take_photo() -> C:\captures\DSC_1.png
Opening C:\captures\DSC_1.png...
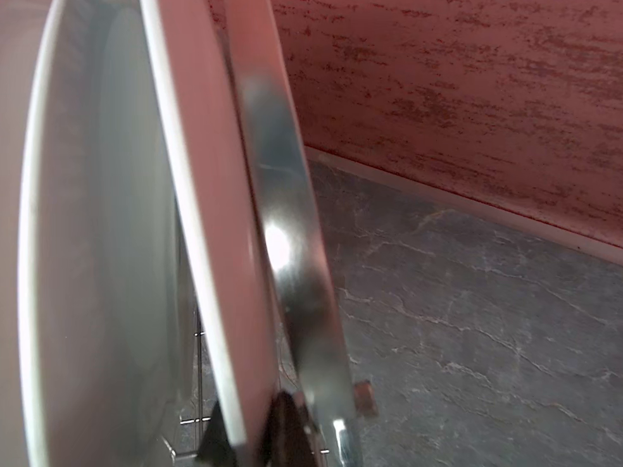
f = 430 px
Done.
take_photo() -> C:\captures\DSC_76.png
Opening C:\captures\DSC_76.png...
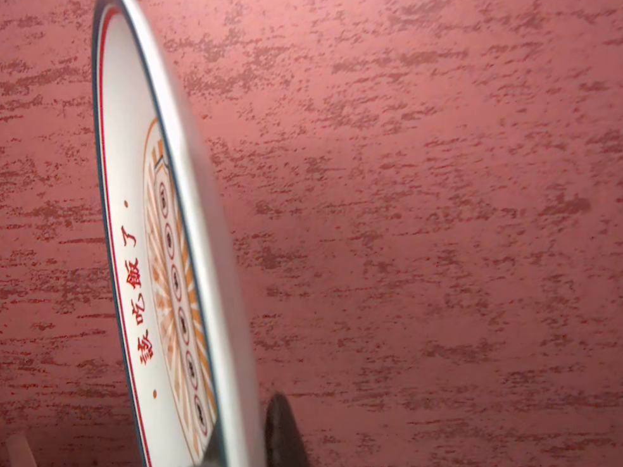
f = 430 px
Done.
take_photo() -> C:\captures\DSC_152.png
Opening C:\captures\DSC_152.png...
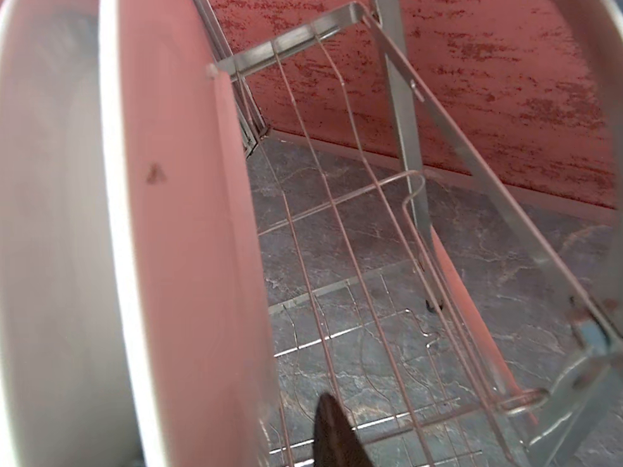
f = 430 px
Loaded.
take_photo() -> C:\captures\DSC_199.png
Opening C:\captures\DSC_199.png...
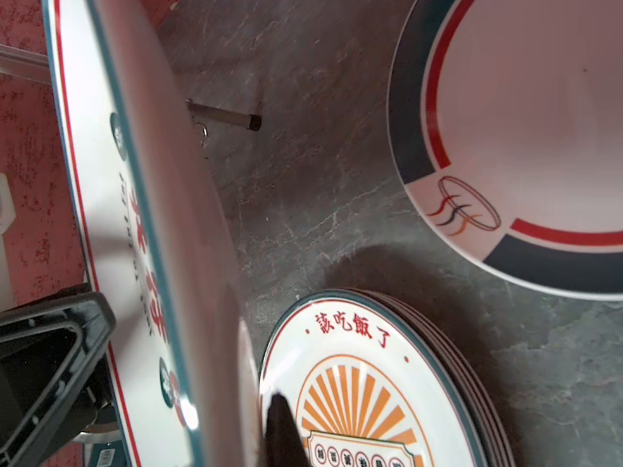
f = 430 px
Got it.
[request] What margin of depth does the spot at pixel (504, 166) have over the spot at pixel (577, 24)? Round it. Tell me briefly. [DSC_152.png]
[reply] By about 44 centimeters.
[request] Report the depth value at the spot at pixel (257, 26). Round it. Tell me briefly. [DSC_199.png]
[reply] Close to 44 centimeters.
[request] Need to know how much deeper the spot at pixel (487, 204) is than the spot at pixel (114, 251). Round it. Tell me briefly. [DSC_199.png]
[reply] 7 centimeters.
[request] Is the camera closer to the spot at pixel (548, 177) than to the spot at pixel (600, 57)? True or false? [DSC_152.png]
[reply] false
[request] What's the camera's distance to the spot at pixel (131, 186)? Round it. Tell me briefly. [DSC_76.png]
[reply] Depth: 17 centimeters.
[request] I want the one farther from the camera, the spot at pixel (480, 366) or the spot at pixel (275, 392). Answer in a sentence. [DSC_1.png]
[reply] The spot at pixel (480, 366) is the more distant one.
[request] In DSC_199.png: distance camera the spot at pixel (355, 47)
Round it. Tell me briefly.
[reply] 34 centimeters.
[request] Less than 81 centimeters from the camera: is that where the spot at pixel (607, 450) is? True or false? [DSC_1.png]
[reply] true
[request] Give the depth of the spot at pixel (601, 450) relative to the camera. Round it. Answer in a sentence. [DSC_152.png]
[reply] Its depth is about 39 centimeters.
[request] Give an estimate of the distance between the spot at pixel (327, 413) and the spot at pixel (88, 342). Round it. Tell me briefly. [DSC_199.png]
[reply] Just about 19 centimeters.
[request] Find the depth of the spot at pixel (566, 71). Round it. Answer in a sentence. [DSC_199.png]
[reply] Its depth is about 23 centimeters.
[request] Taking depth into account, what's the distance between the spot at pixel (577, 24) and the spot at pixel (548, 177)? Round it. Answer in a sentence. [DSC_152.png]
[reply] It comes to 47 centimeters.
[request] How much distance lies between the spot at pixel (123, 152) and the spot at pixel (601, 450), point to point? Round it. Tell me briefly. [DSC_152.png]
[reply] 45 centimeters
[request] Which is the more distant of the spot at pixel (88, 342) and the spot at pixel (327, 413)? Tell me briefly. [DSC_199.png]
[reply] The spot at pixel (327, 413).
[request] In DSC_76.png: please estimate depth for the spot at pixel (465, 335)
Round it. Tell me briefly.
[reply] Looks like 48 centimeters.
